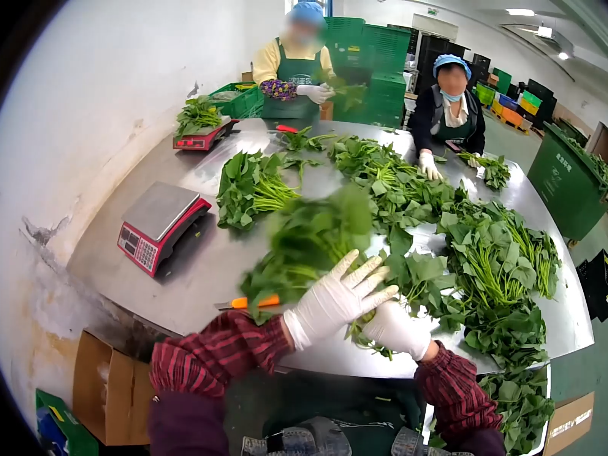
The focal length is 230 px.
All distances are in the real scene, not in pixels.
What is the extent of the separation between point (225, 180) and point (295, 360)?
1.904ft

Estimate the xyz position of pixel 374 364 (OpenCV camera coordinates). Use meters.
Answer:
(0.157, 0.320, 0.461)

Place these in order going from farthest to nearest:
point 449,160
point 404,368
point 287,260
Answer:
point 449,160 > point 404,368 > point 287,260

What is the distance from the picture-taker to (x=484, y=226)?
22.71 inches

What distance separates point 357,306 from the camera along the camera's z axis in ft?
0.97

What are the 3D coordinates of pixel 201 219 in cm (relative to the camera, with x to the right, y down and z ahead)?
(-37.1, -3.4, 78.3)

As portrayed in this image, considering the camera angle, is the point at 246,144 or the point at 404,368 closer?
the point at 404,368

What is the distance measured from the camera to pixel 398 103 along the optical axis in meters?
2.36

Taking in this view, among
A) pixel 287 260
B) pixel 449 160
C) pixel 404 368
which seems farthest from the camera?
pixel 449 160

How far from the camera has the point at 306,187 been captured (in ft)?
2.94

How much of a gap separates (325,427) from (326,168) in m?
0.89

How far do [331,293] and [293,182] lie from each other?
0.76m

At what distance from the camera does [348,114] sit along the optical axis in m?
2.54

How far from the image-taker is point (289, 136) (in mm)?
1058

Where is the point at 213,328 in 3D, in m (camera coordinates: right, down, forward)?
(-0.155, 0.163, 0.343)

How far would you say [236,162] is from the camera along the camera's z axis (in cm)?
73.7

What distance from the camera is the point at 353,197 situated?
13.32 inches

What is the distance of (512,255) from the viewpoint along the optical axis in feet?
1.69

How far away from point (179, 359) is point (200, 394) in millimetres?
57

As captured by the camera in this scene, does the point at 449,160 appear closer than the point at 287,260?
No

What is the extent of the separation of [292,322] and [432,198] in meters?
0.70

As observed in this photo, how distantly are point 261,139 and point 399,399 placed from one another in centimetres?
132.6
